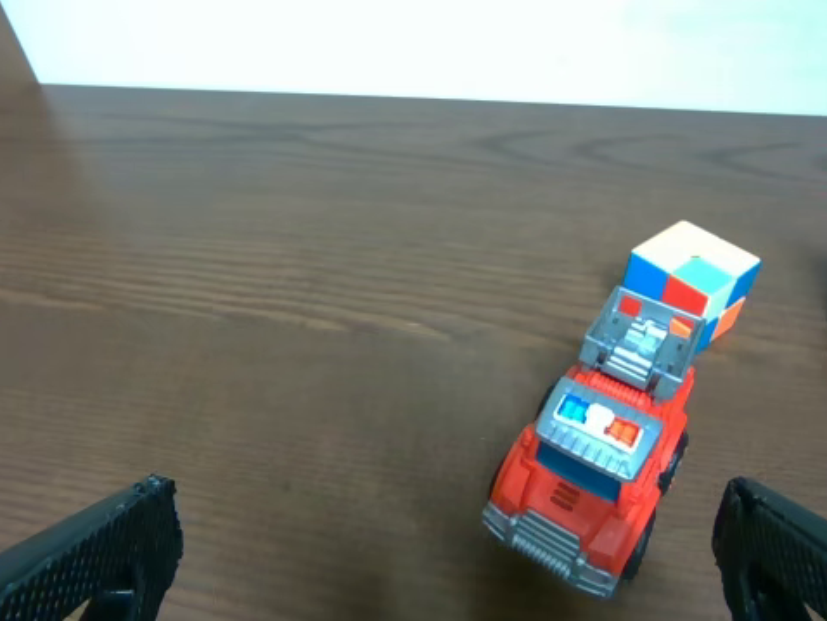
the multicoloured cube side relative to gripper (left/right): right
gripper advance to level with the multicoloured cube: 0.203 metres
